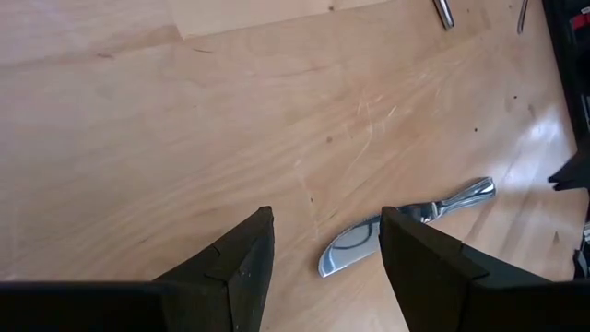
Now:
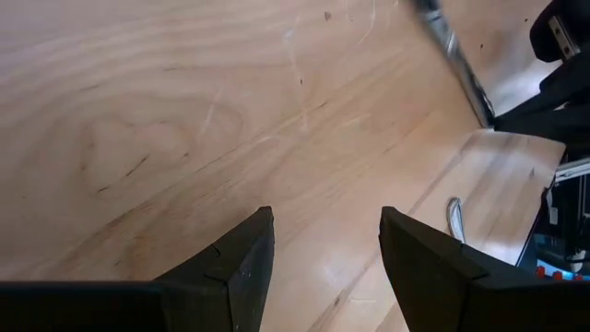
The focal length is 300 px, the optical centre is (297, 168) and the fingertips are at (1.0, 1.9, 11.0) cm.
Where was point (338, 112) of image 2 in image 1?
[348, 217]
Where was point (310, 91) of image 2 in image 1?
[320, 206]
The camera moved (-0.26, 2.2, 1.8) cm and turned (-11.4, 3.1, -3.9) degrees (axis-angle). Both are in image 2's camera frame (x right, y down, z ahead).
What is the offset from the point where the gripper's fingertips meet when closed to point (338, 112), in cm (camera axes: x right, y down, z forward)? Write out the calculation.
Same point in image 1: (348, 217)
Lens distortion: small
With the camera's turn undone = (348, 217) rotated by (11.4, -3.1, 3.9) degrees = (329, 159)
Parallax in y = 159 - 112 = 47 px
Pixels from centre = 159 - 168 = -9 px
Depth = (focal length · move down - pixels from centre · move ahead) / parallax = (300 · 2.2 - (-9) · 1.8) / 47 = (660 - (-16.2)) / 47 = 676.2 / 47 = 14.4 cm
Right of the camera = (x - centre x) · depth / focal length = (338 - 297) · 14.4 / 300 = 2.0 cm
Down from the camera = (y - centre y) · depth / focal length = (112 - 168) · 14.4 / 300 = -2.7 cm
From the fingertips = (right, down, depth) - fingertips = (2.0, -2.7, 14.4) - (1.0, 1.9, 11.0) = (1.0, -4.6, 3.4) cm
Is that point where the fingertips would close? no
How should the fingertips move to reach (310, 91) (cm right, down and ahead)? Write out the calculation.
Same point in image 1: (320, 206)
Lens distortion: small
With the camera's turn undone = (320, 206) rotated by (11.4, -3.1, 3.9) degrees = (303, 147)
Parallax in y = 147 - 91 = 56 px
Pixels from centre = 147 - 168 = -21 px
Depth = (focal length · move down - pixels from centre · move ahead) / parallax = (300 · 2.2 - (-21) · 1.8) / 56 = (660 - (-37.8)) / 56 = 697.8 / 56 = 12.5 cm
Right of the camera = (x - centre x) · depth / focal length = (310 - 297) · 12.5 / 300 = 0.5 cm
Down from the camera = (y - centre y) · depth / focal length = (91 - 168) · 12.5 / 300 = -3.2 cm
From the fingertips = (right, down, depth) - fingertips = (0.5, -3.2, 12.5) - (1.0, 1.9, 11.0) = (-0.5, -5.1, 1.5) cm
Is that point where the fingertips would close? no
